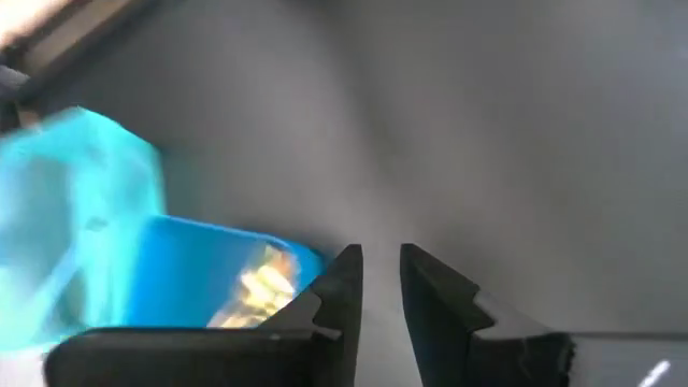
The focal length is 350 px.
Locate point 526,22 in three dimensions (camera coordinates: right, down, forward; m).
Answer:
(0.137, -0.134, 0.264)

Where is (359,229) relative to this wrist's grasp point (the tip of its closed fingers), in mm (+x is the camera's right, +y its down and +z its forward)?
(0, 6, 167)

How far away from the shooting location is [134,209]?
294 mm

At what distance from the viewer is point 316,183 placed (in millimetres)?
293

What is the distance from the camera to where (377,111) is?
28.7 cm

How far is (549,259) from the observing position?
0.23m

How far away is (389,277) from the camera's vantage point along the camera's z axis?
0.865 feet

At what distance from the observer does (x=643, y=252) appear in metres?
0.22

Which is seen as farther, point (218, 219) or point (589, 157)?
point (218, 219)

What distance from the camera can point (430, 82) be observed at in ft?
0.91

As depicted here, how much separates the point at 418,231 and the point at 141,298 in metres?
0.21

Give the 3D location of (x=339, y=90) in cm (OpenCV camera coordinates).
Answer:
(-0.7, -9.2, 30.0)

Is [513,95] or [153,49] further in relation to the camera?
[153,49]

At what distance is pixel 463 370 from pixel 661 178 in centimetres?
25.1

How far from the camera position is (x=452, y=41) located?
27.8 centimetres

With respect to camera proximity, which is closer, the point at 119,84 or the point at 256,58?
the point at 256,58

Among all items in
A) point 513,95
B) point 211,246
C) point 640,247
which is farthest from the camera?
point 211,246

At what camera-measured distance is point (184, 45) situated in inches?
13.99

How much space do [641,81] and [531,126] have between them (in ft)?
0.25

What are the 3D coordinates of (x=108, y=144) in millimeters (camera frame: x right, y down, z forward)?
(-193, -43, 279)

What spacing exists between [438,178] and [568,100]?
0.350 feet

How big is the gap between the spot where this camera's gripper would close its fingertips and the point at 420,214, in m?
0.16

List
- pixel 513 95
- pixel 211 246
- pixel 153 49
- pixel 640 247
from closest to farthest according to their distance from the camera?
1. pixel 640 247
2. pixel 513 95
3. pixel 211 246
4. pixel 153 49

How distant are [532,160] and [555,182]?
2.1 cm

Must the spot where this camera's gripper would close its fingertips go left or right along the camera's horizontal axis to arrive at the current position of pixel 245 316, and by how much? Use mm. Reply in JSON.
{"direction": "left", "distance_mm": 89}

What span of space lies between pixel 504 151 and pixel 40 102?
0.50 metres

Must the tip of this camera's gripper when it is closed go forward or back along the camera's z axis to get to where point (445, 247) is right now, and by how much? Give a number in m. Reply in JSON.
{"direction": "forward", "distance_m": 0.146}
